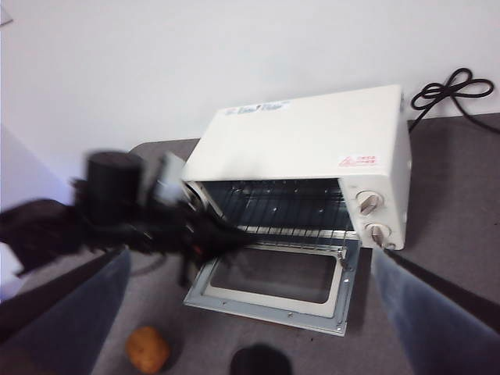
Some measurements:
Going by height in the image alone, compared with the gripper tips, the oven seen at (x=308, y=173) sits higher.
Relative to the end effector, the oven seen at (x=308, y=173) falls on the right.
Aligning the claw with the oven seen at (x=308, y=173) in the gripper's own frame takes 3 in to the right and 4 in down.
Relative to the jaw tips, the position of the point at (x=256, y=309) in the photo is lower.
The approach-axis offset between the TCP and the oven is 14 in.
